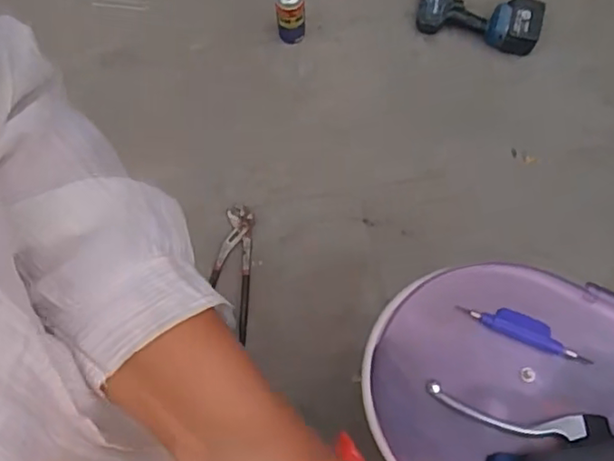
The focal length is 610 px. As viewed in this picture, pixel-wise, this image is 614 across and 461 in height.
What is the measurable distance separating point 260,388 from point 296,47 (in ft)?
4.291

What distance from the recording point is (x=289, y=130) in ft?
4.571

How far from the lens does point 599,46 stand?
1.494 metres

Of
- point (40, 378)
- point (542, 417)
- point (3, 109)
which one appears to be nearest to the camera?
point (40, 378)

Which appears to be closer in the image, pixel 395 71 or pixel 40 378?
pixel 40 378

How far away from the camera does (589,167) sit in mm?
1386

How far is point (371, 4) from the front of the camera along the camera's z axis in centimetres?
145.8

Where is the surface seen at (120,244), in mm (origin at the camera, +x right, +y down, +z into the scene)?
(-88, 6, 280)

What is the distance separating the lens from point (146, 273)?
28.1cm

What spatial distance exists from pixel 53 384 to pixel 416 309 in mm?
474

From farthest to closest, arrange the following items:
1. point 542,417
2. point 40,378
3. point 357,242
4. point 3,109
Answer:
point 357,242
point 542,417
point 3,109
point 40,378

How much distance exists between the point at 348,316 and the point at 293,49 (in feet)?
2.144

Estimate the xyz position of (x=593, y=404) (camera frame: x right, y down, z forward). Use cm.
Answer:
(26.4, 15.9, 59.9)

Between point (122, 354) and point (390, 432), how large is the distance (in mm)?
441

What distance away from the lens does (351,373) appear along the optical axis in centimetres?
132.3

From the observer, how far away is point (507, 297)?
0.665m

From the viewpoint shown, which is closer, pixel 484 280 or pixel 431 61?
pixel 484 280

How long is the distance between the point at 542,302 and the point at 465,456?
174mm

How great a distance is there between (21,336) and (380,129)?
50.68 inches

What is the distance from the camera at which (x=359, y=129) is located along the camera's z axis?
1.445m

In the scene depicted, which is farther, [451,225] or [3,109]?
[451,225]

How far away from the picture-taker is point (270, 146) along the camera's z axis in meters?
1.378

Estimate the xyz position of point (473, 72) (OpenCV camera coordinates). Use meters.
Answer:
(0.398, -0.386, 1.469)
